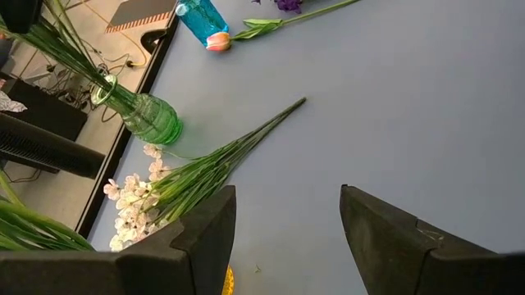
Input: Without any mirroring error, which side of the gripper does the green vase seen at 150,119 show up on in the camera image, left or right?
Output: left
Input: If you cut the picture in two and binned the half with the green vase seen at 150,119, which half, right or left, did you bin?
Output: left
